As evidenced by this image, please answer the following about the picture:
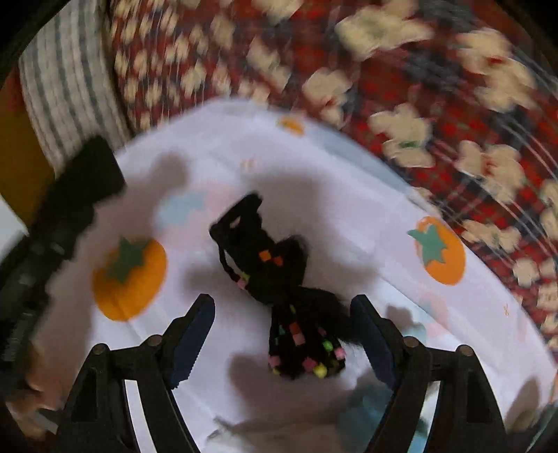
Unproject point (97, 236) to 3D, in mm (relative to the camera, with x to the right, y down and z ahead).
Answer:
(-203, -4, 172)

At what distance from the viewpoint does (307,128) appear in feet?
0.857

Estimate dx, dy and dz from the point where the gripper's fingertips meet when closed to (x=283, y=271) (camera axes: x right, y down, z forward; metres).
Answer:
(0.000, -0.016, 0.009)

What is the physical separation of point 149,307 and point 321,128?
0.899ft

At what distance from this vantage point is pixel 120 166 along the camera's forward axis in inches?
9.00

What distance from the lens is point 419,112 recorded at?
13.8 cm

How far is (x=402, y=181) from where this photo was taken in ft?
0.708

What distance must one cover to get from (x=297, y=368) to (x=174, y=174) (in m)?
0.236

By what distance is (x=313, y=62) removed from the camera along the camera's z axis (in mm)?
168

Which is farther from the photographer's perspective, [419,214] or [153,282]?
[419,214]

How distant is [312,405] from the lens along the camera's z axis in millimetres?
119

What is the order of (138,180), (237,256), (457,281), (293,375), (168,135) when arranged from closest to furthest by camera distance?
(293,375)
(237,256)
(457,281)
(138,180)
(168,135)

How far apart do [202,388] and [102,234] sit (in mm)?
189

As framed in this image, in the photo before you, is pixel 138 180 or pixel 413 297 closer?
pixel 413 297

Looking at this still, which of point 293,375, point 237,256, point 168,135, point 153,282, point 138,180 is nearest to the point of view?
point 293,375

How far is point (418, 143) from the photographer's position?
0.163 metres

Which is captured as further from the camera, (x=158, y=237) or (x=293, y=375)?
(x=158, y=237)

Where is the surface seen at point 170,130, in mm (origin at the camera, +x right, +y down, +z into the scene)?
(-176, -173, 273)

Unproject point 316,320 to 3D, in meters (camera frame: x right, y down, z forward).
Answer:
(0.021, 0.048, 0.121)

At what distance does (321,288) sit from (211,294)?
0.288ft

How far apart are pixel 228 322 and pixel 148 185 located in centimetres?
18.6

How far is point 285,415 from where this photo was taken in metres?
0.114

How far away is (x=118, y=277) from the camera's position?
0.154 m

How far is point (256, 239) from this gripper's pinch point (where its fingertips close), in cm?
4.2

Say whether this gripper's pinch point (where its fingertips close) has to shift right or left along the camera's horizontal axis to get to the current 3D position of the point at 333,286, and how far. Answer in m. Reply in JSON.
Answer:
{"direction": "right", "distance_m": 0.042}

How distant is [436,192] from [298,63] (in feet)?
0.698

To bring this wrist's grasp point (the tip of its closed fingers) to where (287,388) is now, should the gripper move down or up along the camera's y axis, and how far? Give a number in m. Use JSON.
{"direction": "down", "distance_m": 0.069}
